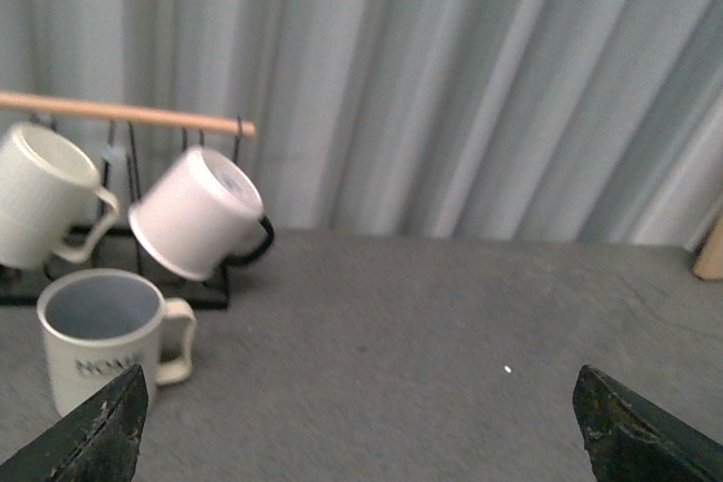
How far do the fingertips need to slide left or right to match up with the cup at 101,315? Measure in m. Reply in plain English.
Seen from the wrist camera, the cup at 101,315 is offset from the fingertips by 0.175 metres left.
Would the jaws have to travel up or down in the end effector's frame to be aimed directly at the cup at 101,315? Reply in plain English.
In gripper coordinates, the vertical direction toward the cup at 101,315 is down.
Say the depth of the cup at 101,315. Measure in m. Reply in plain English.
The distance from the camera to the cup at 101,315 is 0.415 metres.
